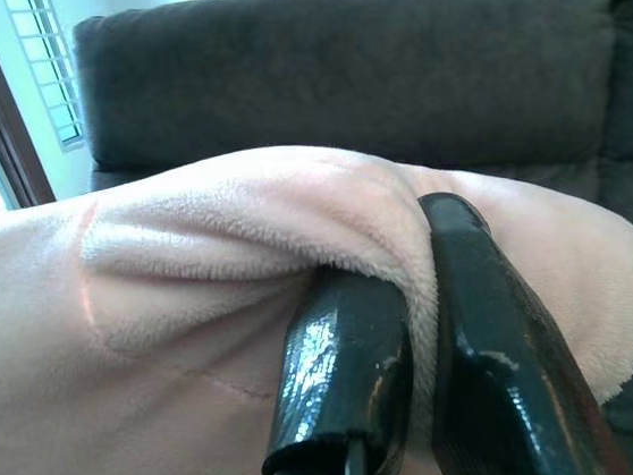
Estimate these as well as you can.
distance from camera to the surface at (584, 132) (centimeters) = 51
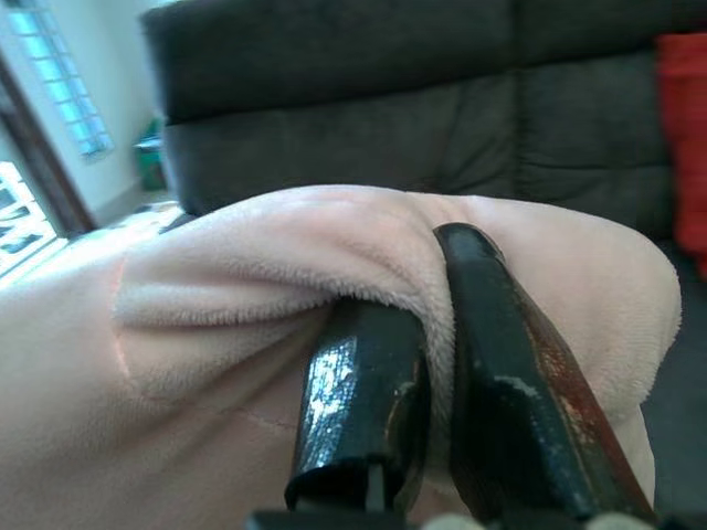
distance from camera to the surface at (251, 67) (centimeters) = 82
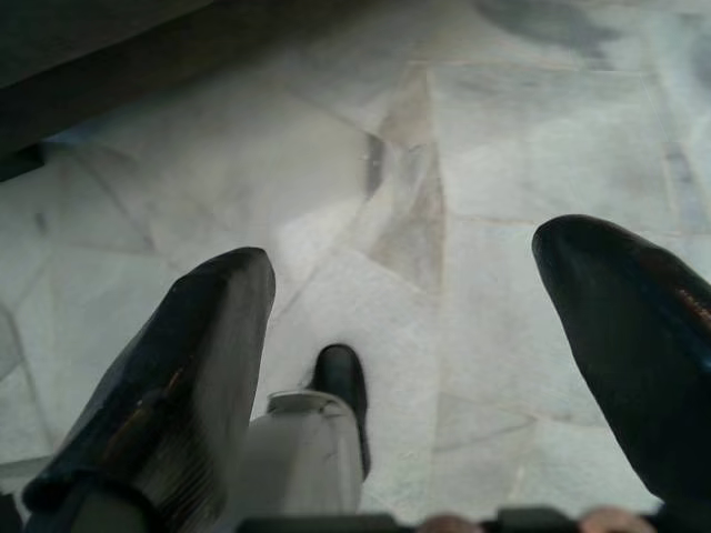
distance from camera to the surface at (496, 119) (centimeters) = 67
